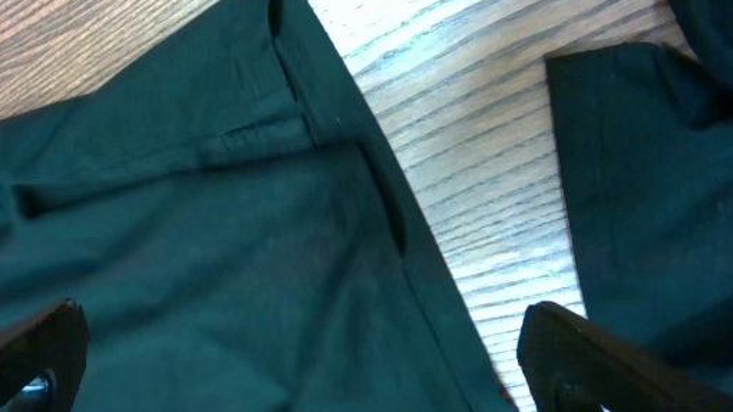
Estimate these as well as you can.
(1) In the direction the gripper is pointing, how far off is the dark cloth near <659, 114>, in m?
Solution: 0.11 m in the pointing direction.
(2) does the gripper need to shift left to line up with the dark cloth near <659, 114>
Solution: No
